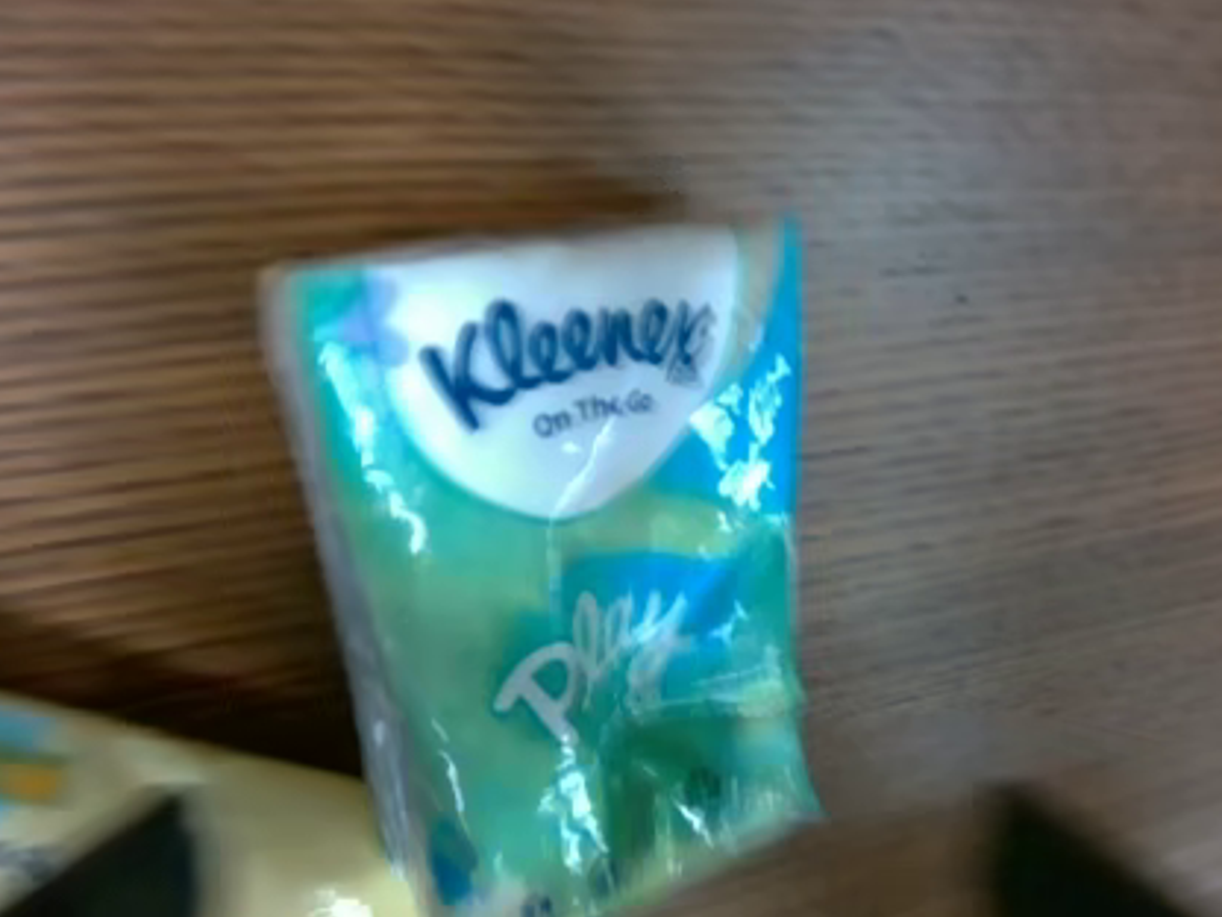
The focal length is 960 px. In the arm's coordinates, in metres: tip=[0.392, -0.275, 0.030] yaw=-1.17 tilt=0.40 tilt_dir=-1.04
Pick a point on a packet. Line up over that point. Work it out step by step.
Packet: at (547, 386)
Spot straight below the gripper: (587, 830)
Offset right in the image ≈ -0.001 m
Offset up in the image ≈ 0.044 m
Image right, in the arm's axes = (cos(yaw), sin(yaw)) = (cos(-1.17), sin(-1.17)) = (0.390, -0.921)
Image up, in the arm's axes = (-sin(yaw), cos(yaw)) = (0.921, 0.390)
Move = offset right * image right + offset up * image up = -0.001 * (0.390, -0.921) + 0.044 * (0.921, 0.390) = (0.040, 0.018) m
New position = tip + move = (0.392, -0.275) + (0.040, 0.018) = (0.432, -0.257) m
Length of the move = sqrt(0.040^2 + 0.018^2) = 0.044 m
Lined up already (within 0.02 m)? 0.044 >= 0.02, so no
